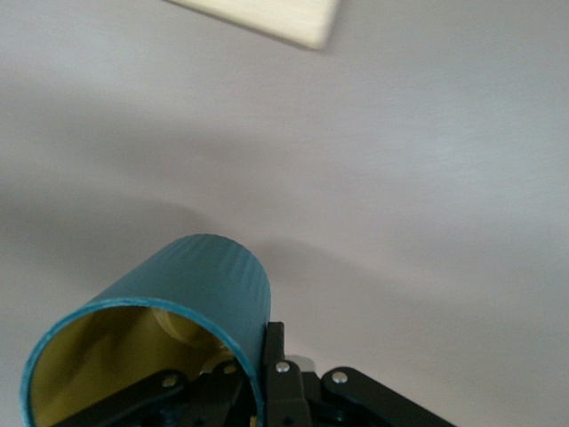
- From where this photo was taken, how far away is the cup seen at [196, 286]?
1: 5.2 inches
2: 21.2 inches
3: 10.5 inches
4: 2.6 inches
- 1
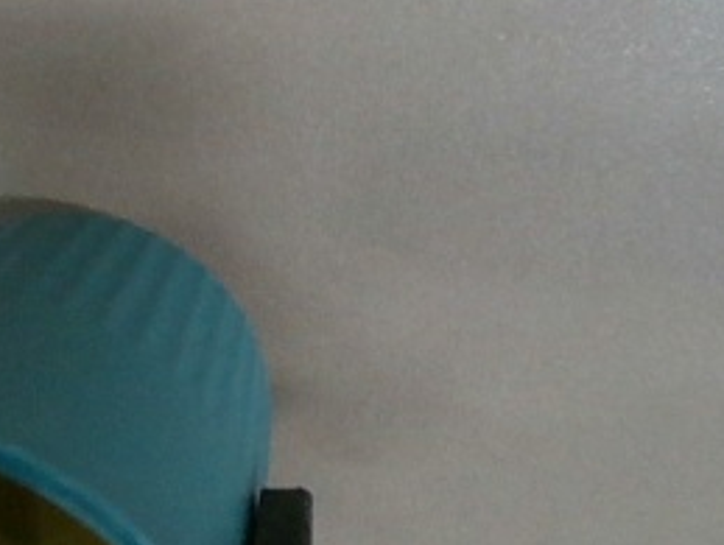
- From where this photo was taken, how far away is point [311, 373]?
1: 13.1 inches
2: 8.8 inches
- 2
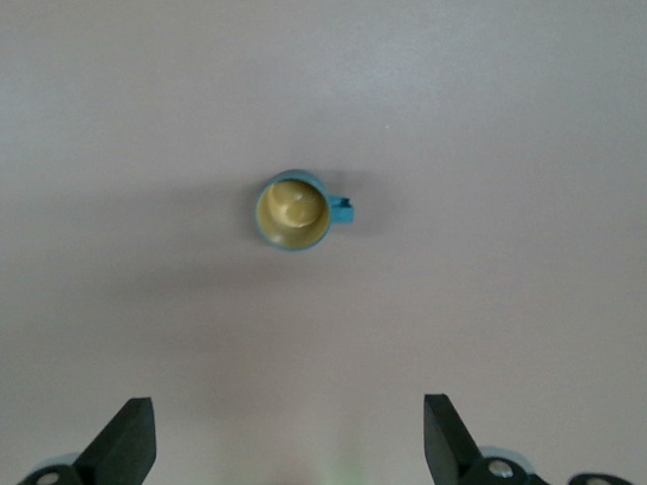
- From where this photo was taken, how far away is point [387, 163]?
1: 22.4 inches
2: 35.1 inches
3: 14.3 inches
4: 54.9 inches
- 1
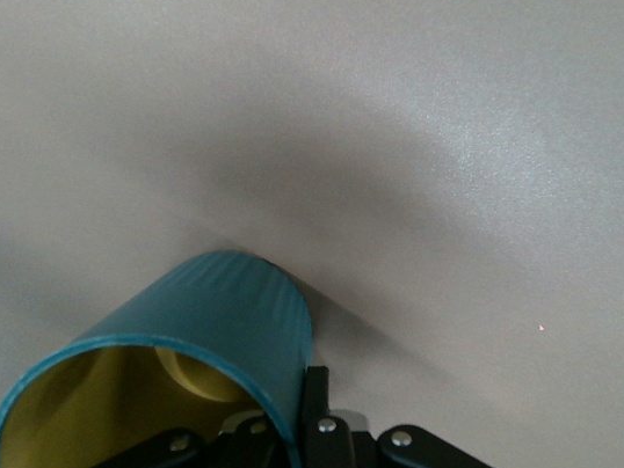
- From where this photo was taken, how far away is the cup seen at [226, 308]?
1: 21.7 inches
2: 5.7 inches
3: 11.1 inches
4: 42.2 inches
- 2
